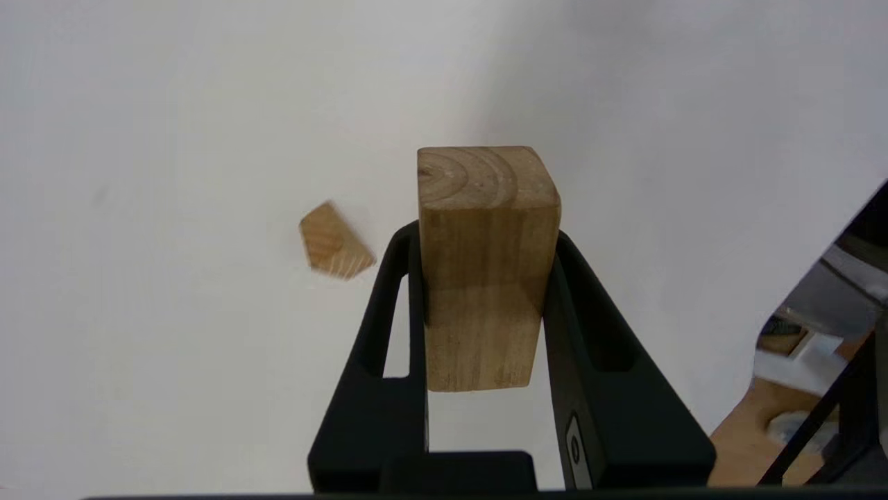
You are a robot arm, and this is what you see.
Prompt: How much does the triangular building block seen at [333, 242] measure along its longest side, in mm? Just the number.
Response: 48

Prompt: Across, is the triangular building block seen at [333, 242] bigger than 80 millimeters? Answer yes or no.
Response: no

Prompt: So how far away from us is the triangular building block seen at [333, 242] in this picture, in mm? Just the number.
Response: 259

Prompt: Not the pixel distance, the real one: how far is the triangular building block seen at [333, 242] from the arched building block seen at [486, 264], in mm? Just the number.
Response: 177

